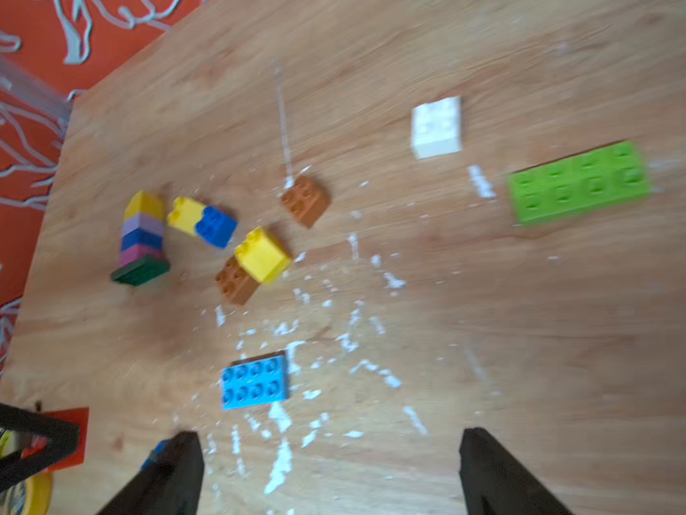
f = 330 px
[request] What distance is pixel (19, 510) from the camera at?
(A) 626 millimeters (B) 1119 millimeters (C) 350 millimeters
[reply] (C) 350 millimeters
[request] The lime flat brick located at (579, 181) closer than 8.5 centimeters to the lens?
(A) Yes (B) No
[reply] (B) No
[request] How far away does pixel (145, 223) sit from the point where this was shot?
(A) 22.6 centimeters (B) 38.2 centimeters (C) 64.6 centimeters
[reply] (B) 38.2 centimeters
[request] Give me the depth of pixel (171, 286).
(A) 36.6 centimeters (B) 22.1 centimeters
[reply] (A) 36.6 centimeters
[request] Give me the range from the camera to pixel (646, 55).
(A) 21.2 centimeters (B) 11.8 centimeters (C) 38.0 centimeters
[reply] (A) 21.2 centimeters
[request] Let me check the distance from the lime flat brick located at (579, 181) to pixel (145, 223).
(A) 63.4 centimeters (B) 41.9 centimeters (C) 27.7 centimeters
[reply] (B) 41.9 centimeters
